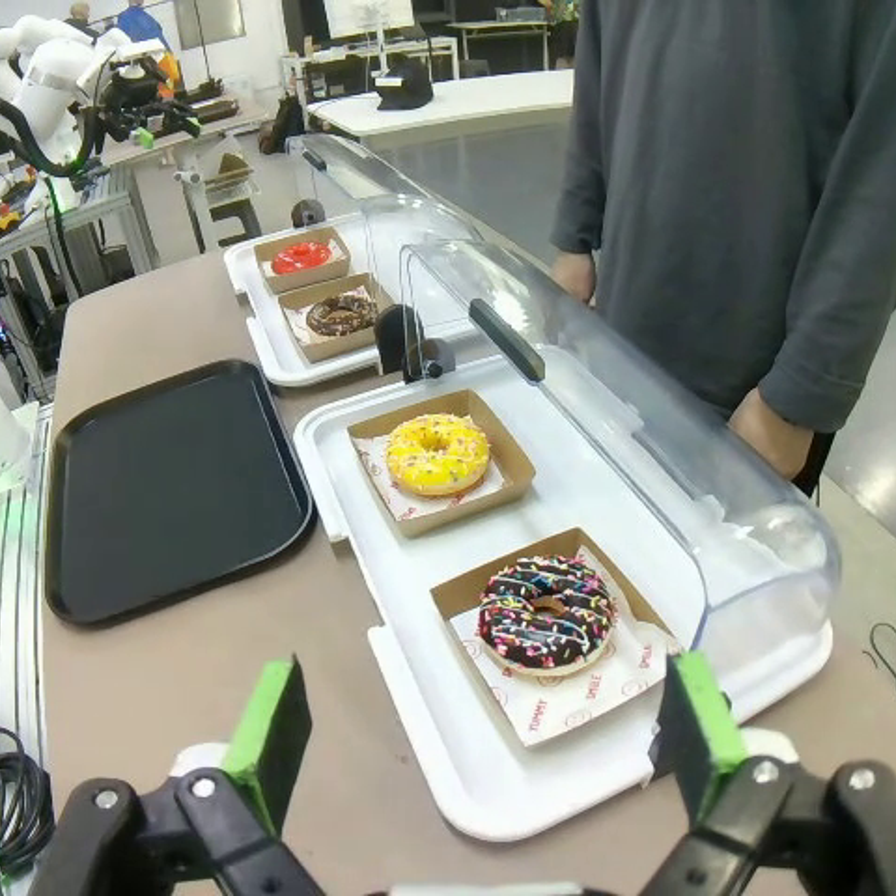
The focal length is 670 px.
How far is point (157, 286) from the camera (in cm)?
99.5
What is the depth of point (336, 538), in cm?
53.2
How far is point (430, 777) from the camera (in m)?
0.379
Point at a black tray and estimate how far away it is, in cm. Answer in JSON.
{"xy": [182, 493], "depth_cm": 62.5}
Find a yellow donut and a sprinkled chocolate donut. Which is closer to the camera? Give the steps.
Yellow donut: pixel (439, 456), depth ≈ 58.1 cm
Sprinkled chocolate donut: pixel (546, 616), depth ≈ 44.4 cm
Compare the depths: 44.4 < 58.1
Answer: sprinkled chocolate donut
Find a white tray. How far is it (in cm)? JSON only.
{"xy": [501, 788], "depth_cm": 38.3}
